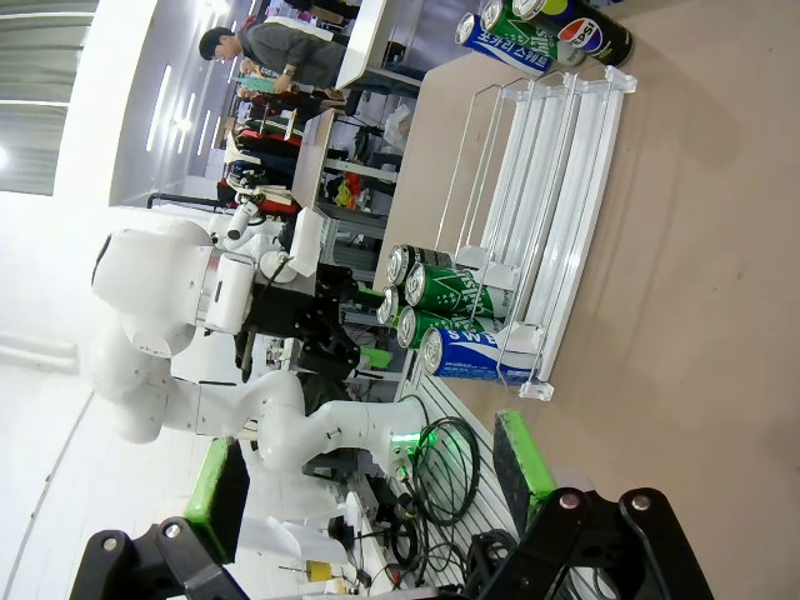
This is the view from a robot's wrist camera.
width of the green can at pixel (x=440, y=290) = 5.5 cm
